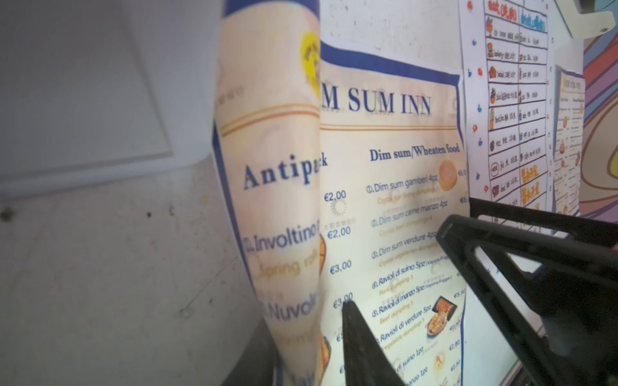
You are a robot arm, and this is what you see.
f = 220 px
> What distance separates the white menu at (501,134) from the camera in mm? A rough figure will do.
About 197mm
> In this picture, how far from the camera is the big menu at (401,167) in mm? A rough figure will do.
About 126mm
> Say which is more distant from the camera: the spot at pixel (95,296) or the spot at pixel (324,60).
The spot at pixel (324,60)
